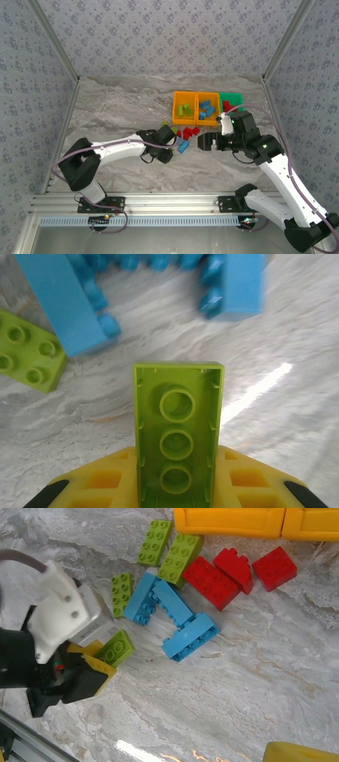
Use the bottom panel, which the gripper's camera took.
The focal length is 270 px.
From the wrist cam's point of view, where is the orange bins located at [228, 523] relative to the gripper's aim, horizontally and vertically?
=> Right by 10.6 cm and up by 8.2 cm.
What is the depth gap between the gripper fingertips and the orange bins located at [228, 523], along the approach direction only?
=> 25.0 cm.
